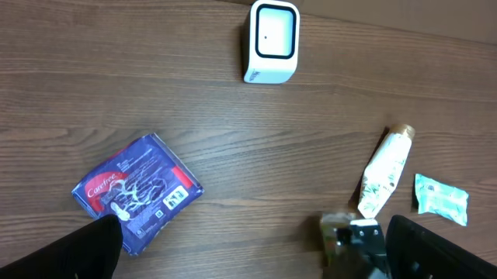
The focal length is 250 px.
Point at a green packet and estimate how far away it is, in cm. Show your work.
Pixel: (443, 198)
Edges: (437, 213), (445, 184)
Size in pixels = sqrt((445 - 437)^2 + (213 - 184)^2) = 30 px
Real size ≈ 6.8 cm
Distance = focal length * real size / size in pixels = 250 * 6.8 / 30 = 56.7 cm
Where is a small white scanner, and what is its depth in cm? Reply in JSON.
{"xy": [269, 37], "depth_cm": 42.1}
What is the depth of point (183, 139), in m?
0.430
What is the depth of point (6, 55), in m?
0.372
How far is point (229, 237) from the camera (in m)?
0.429
